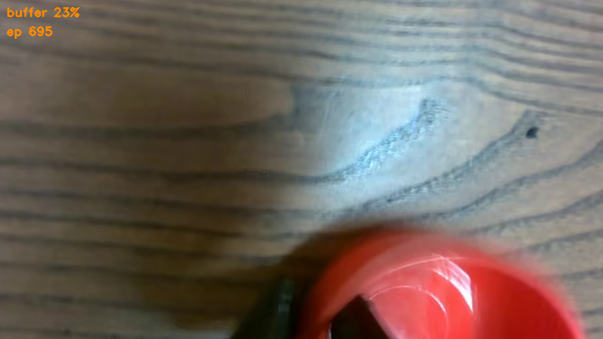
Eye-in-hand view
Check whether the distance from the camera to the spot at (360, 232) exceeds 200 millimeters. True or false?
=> false
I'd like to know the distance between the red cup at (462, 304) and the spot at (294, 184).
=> 59 millimeters
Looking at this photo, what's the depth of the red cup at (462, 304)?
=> 103 millimeters
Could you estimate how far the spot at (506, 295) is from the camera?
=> 103 millimeters
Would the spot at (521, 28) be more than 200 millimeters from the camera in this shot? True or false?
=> false
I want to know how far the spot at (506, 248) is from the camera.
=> 106 millimeters
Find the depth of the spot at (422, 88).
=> 101 millimeters
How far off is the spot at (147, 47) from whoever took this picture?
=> 98 millimeters
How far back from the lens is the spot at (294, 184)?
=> 102 millimeters
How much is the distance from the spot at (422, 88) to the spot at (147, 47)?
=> 76 millimeters
